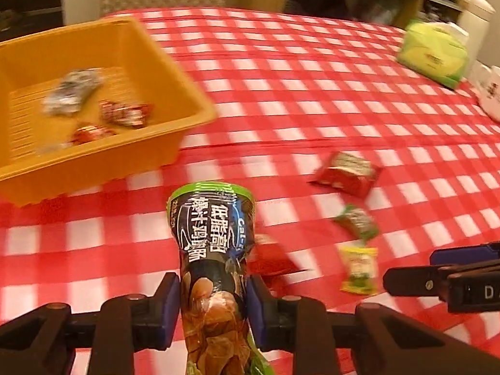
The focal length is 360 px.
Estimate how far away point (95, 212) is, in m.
0.300
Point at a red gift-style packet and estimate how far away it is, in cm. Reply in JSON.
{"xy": [346, 172], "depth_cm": 33.1}
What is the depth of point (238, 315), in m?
0.131
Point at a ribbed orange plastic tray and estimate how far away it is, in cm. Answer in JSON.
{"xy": [7, 148], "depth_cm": 33.6}
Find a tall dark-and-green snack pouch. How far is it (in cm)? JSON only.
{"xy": [209, 216], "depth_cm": 16.8}
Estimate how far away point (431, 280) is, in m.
0.183
